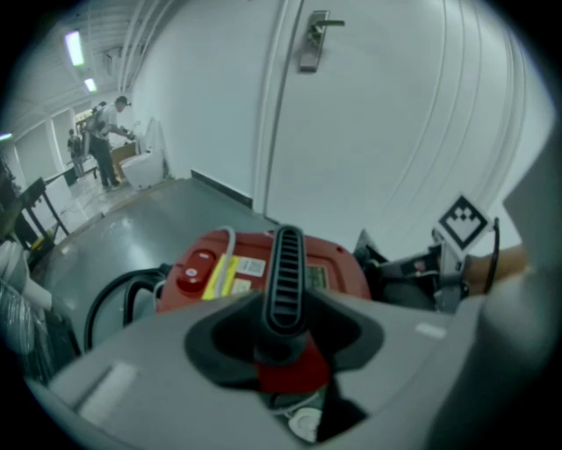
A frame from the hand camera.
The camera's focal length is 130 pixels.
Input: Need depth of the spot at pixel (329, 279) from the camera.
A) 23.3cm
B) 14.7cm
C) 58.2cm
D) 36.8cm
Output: B
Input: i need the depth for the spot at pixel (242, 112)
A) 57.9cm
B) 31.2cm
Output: A
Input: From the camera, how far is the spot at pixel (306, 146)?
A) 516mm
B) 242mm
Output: A
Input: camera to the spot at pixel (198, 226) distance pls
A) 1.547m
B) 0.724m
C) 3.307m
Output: B
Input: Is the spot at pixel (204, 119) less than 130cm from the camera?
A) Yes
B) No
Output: A
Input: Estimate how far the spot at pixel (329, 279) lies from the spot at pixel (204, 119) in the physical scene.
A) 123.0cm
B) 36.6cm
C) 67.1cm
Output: A
